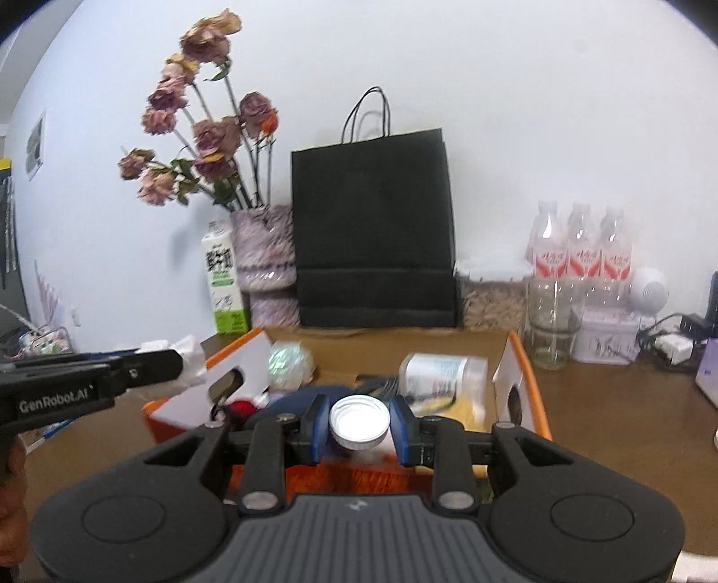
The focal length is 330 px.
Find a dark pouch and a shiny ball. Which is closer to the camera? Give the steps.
Dark pouch: at (287, 404), depth ≈ 22.6 cm
Shiny ball: at (290, 359), depth ≈ 39.3 cm
Depths: 22.6 < 39.3
Closer to the camera: dark pouch
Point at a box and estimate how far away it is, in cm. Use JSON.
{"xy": [523, 359], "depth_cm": 29.1}
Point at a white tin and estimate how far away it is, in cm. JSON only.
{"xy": [608, 334], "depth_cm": 38.3}
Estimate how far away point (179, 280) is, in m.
0.816
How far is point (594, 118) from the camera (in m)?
0.385
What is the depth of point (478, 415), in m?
0.250
